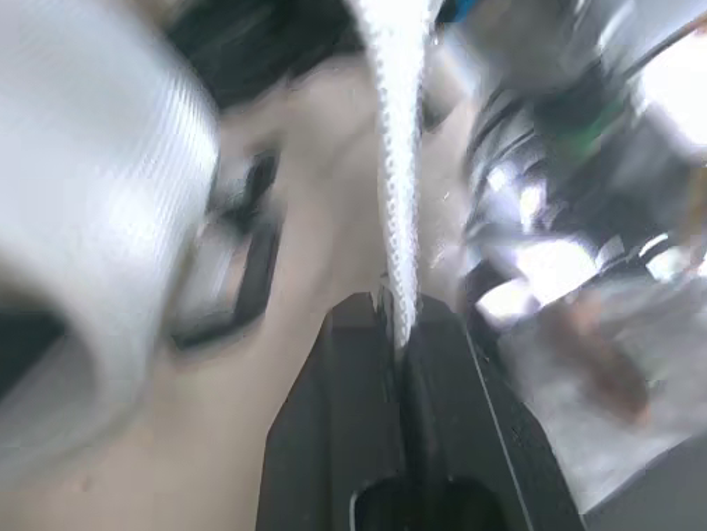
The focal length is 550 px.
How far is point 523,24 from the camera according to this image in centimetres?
25.5

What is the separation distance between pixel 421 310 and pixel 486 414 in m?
0.020

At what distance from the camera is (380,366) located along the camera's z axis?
0.068m

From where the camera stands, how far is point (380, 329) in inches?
2.96

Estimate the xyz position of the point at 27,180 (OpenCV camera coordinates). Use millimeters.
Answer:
(-50, -13, 83)

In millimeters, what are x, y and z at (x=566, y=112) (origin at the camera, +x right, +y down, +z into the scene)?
(112, -80, 297)

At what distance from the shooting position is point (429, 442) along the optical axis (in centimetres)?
6.0

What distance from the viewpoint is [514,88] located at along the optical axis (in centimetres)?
28.4

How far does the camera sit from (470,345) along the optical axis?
0.073 meters

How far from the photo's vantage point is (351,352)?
0.071 m

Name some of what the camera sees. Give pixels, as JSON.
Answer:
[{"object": "white webbing", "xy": [401, 151]}]

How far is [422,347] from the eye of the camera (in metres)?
0.071
